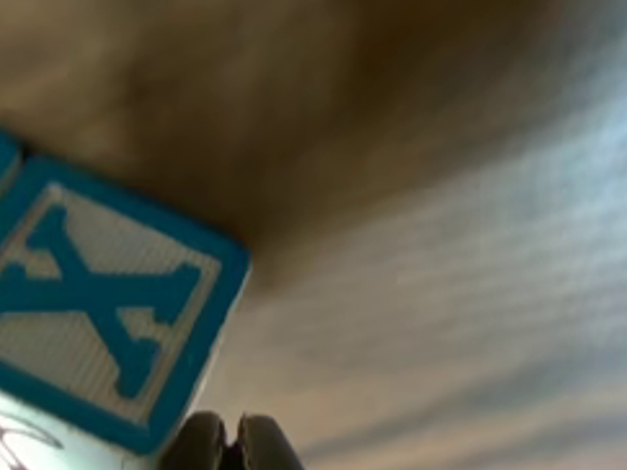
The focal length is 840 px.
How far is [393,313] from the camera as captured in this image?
103mm

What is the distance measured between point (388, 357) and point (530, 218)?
3.0 centimetres

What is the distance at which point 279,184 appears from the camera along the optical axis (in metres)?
0.09

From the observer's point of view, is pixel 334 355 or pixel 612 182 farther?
pixel 334 355

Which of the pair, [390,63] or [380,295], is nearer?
[390,63]

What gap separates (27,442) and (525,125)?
5.8 cm

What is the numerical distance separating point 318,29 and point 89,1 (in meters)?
0.02

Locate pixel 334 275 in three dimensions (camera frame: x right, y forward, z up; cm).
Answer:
(0.2, 10.1, -0.5)

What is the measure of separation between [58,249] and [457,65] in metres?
0.05

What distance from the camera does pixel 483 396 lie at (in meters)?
0.11

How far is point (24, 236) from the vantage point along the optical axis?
91mm

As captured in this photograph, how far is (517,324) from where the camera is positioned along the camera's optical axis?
0.325 ft

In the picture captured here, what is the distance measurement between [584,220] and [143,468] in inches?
1.96

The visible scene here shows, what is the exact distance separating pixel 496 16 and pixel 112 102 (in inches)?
1.66

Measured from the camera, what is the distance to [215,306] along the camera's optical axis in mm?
94

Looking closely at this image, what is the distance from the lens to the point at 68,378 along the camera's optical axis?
0.272 feet

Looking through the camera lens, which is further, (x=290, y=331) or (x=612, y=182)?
(x=290, y=331)

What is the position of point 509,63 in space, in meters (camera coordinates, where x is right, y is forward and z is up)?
(0.017, 0.076, 0.015)

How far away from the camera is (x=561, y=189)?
85 mm

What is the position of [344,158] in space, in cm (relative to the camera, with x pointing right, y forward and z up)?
(0.3, 8.8, 0.8)

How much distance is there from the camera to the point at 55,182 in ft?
0.32
